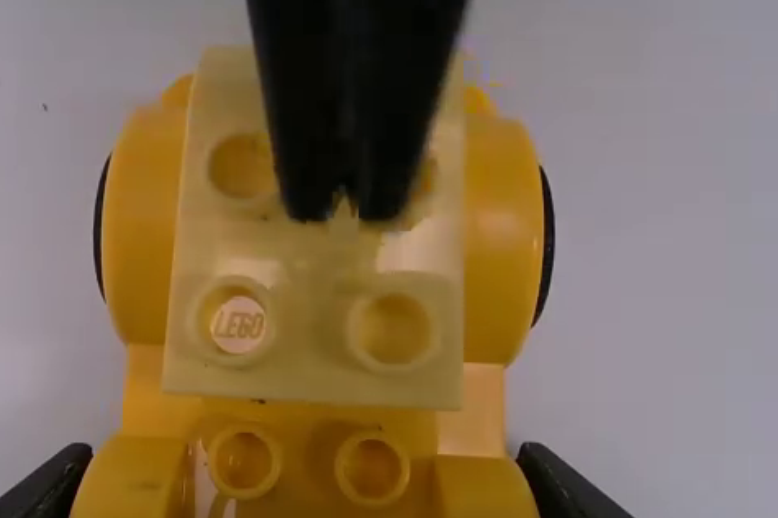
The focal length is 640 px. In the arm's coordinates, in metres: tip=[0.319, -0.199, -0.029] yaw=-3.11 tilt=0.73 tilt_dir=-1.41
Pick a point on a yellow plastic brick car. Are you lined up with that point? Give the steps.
Yellow plastic brick car: at (144, 236)
Spot straight below the gripper: (297, 482)
Offset right in the image ≈ -0.015 m
Offset up in the image ≈ 0.030 m
Image right, in the arm's axes = (cos(yaw), sin(yaw)) = (cos(-3.11), sin(-3.11)) = (-1.000, -0.032)
Image up, in the arm's axes = (-sin(yaw), cos(yaw)) = (0.032, -1.000)
Move = offset right · image right + offset up · image up = -0.015 · (-1.000, -0.032) + 0.030 · (0.032, -1.000) = (0.016, -0.030) m
New position = tip + move = (0.319, -0.199) + (0.016, -0.030) = (0.335, -0.229) m
Length of the move = √(0.016² + (-0.030)²) = 0.034 m
Lined up (within 0.02 m)? 0.034 ≥ 0.02, so no
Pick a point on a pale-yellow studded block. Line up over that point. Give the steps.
Pale-yellow studded block: at (313, 328)
Spot straight below the gripper: (297, 482)
Offset right in the image ≈ 0.006 m
Offset up in the image ≈ 0.018 m
Image right, in the arm's axes = (cos(yaw), sin(yaw)) = (cos(-3.11), sin(-3.11)) = (-1.000, -0.032)
Image up, in the arm's axes = (-sin(yaw), cos(yaw)) = (0.032, -1.000)
Move = offset right · image right + offset up · image up = 0.006 · (-1.000, -0.032) + 0.018 · (0.032, -1.000) = (-0.005, -0.018) m
New position = tip + move = (0.319, -0.199) + (-0.005, -0.018) = (0.314, -0.217) m
Length of the move = √((-0.005)² + (-0.018)²) = 0.019 m
Lined up already (within 0.02 m)? 0.019 < 0.02, so yes
